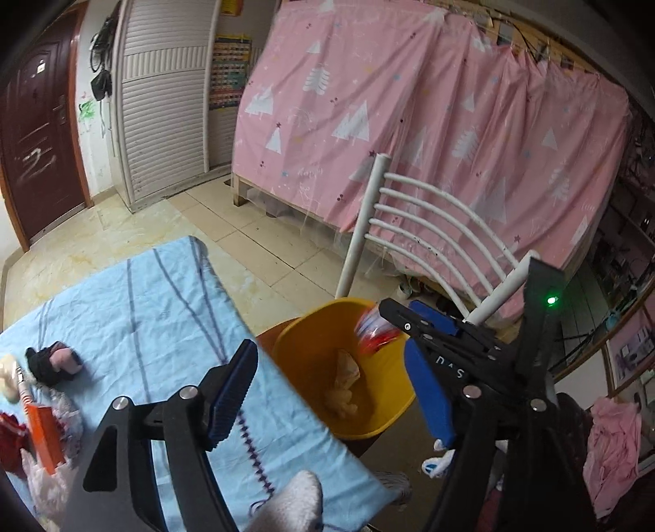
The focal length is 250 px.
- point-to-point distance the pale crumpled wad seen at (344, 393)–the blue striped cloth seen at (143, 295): 41.5 centimeters
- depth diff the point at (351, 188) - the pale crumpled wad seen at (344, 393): 67.5 centimeters
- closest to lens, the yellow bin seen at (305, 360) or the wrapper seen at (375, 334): the wrapper
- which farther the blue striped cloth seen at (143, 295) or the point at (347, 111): the point at (347, 111)
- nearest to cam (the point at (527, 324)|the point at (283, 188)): the point at (527, 324)
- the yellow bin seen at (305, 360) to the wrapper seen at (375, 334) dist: 29.1 centimeters
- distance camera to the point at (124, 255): 118.7 centimeters
